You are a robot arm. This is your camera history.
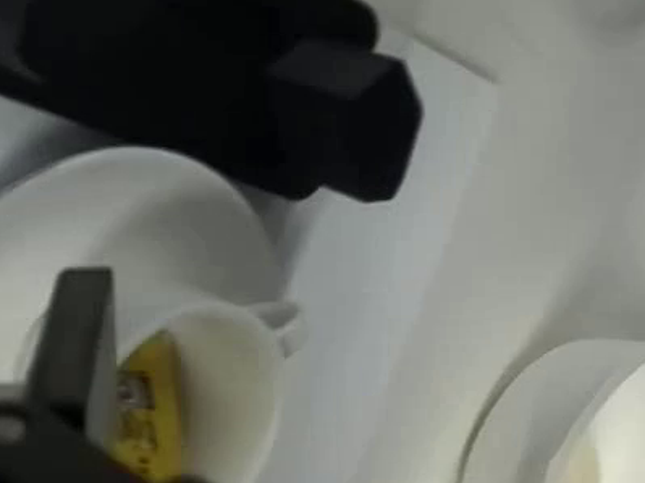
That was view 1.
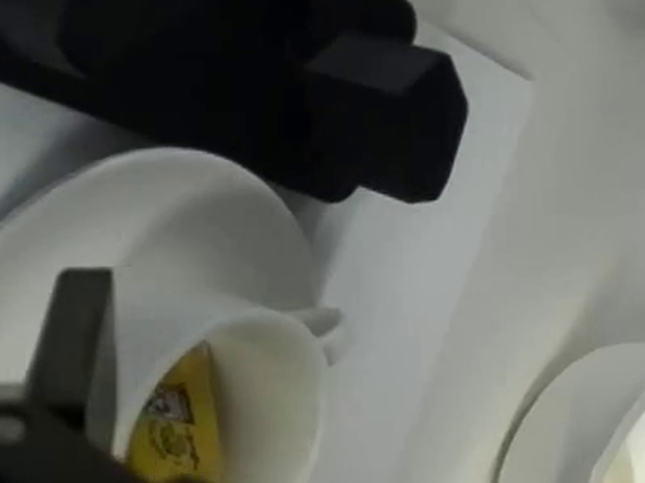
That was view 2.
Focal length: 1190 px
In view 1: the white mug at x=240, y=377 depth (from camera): 30 cm
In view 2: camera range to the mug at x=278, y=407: 29 cm
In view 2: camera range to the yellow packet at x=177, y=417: 28 cm
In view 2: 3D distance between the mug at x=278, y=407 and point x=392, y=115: 8 cm
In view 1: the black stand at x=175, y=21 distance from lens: 30 cm
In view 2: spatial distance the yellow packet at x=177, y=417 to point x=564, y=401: 22 cm
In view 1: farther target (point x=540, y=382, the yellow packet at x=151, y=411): point x=540, y=382
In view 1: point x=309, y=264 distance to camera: 39 cm
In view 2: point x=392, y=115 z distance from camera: 29 cm
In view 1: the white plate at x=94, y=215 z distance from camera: 30 cm
